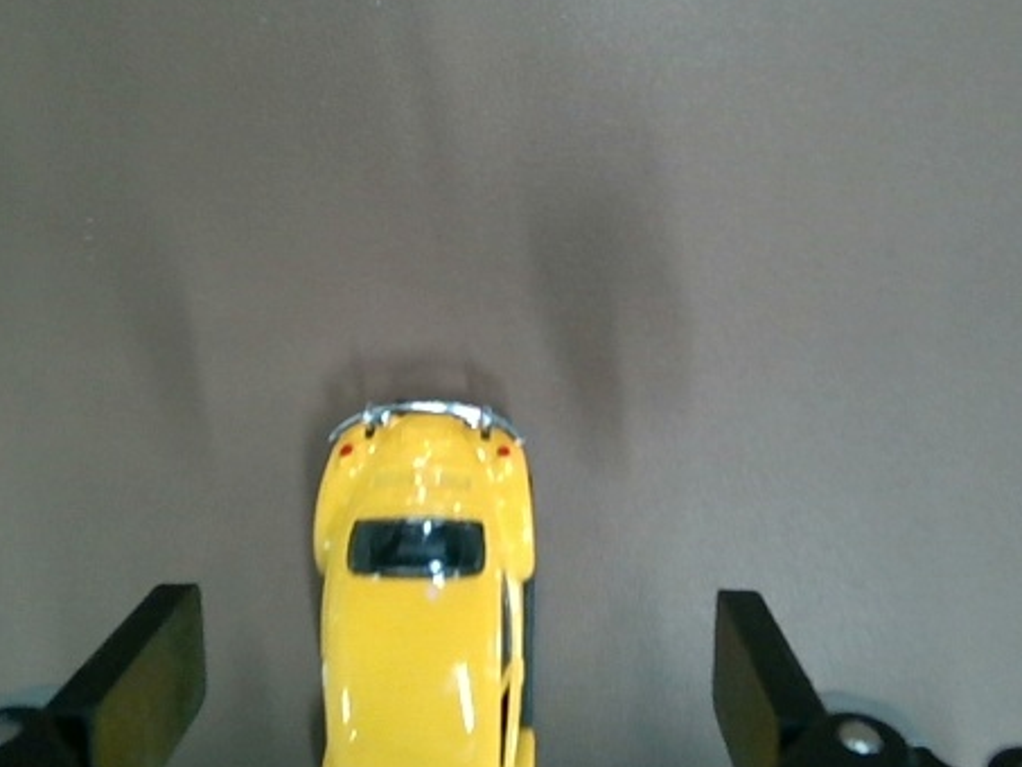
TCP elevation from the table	33 millimeters
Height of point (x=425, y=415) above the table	16 millimeters
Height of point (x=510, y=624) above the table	32 millimeters
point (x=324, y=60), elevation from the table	0 millimeters
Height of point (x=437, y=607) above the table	41 millimeters
